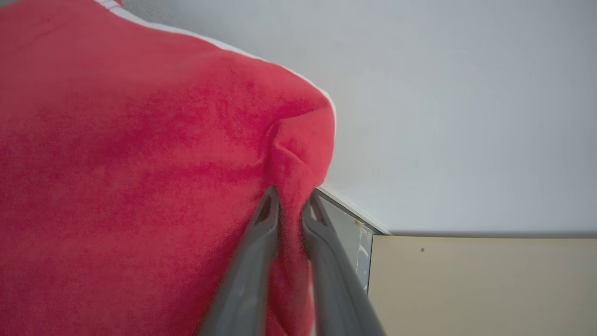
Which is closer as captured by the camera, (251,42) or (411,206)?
(251,42)

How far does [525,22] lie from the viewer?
247mm

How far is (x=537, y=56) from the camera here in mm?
270

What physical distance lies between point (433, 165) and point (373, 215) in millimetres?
275

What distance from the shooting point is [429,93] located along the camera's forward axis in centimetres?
36.1

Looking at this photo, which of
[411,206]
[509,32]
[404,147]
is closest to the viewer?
[509,32]

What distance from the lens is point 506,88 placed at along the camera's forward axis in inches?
12.50

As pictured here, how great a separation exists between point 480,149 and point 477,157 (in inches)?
0.97

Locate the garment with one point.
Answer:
(140, 163)

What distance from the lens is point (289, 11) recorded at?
0.996ft

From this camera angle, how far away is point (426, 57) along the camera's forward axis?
0.316m

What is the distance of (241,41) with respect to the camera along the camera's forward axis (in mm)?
352

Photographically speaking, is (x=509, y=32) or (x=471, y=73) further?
(x=471, y=73)

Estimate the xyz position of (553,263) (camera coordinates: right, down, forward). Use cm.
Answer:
(59.6, 18.2, 50.7)

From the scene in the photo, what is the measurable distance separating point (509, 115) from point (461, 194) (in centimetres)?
23.7

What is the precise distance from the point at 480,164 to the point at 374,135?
0.714 feet

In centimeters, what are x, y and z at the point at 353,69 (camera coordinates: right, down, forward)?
(8.6, -18.2, 35.7)

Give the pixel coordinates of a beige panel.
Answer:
[481,284]

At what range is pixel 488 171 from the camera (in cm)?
45.5
